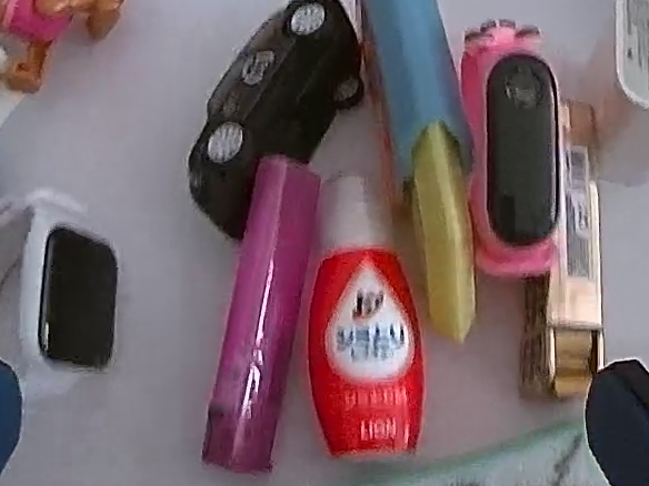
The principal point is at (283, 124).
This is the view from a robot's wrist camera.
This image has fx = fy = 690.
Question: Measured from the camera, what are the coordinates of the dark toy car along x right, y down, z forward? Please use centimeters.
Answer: [-0.1, -2.4, 18.6]

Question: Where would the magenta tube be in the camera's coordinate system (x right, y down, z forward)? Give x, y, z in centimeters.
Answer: [-0.5, 2.3, 17.2]

